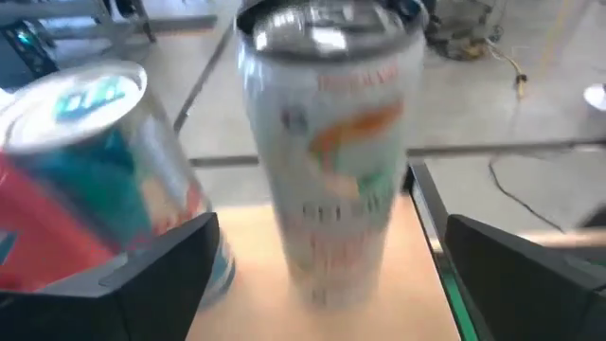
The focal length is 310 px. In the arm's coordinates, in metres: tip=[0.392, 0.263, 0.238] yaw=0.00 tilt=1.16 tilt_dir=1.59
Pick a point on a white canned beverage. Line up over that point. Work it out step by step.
White canned beverage: at (331, 142)
Where the gripper would land: (333, 227)
Error right in the image ~ -0.001 m
Error up in the image ~ 0.003 m
Image right, in the arm's axes = (cos(yaw), sin(yaw)) = (cos(0.00), sin(0.00)) = (1.000, 0.000)
Image up, in the arm's axes = (-sin(yaw), cos(yaw)) = (0.000, 1.000)
Move = error right * image right + error up * image up = -0.001 * (1.000, 0.000) + 0.003 * (0.000, 1.000) = (-0.001, 0.003) m
Goal = tip + move = (0.392, 0.263) + (-0.001, 0.003) = (0.391, 0.266) m
Length of the move = sqrt((-0.001)**2 + 0.003**2) = 0.003 m
Lined up before moving (within 0.02 m)? 0.003 < 0.02, so yes
